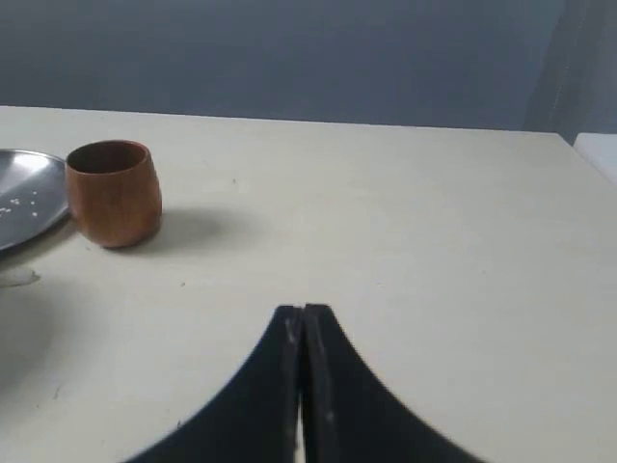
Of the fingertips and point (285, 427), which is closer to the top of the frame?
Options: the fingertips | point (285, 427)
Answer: the fingertips
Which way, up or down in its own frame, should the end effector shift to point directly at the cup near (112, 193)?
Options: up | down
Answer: down
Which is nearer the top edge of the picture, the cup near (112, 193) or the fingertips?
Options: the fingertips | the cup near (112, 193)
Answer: the cup near (112, 193)
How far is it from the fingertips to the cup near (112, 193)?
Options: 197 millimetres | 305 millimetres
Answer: 305 millimetres
